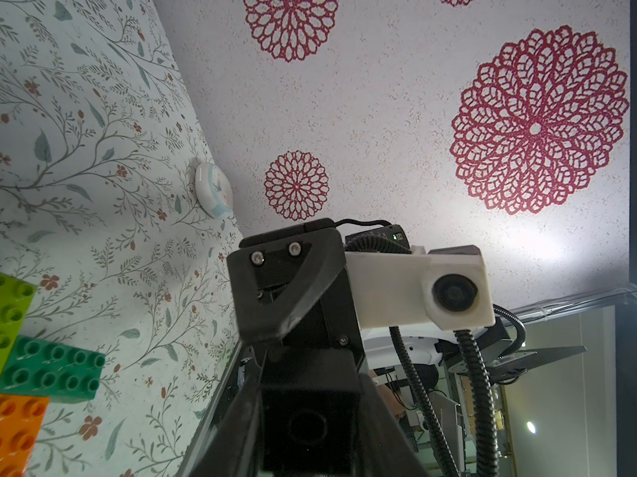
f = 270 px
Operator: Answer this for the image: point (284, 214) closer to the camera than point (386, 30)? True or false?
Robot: False.
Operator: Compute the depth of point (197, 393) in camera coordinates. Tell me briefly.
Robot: Depth: 36.8 cm.
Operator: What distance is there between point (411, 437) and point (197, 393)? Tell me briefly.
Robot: approx 69.1 cm
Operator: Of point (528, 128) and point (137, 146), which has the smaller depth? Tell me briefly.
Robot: It's point (137, 146).
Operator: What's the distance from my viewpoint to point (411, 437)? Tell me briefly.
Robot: 78.4 cm.
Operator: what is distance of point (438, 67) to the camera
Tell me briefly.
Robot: It's roughly 59.6 cm from the lens.
